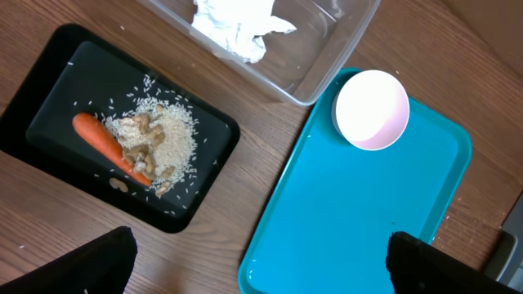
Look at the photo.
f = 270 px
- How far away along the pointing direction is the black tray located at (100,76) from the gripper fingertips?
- 30.9 cm.
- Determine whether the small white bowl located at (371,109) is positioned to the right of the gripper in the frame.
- Yes.
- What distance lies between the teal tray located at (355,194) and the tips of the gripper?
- 39.6 cm.
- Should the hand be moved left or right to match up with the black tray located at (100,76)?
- Left.
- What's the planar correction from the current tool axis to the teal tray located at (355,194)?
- 15.8 cm to the right and 20.1 cm down.
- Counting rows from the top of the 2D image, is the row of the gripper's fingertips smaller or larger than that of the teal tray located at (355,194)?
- Larger.
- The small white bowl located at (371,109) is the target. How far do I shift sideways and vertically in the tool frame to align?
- 17.6 cm to the right and 6.1 cm down.
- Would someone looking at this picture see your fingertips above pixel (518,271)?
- Yes.
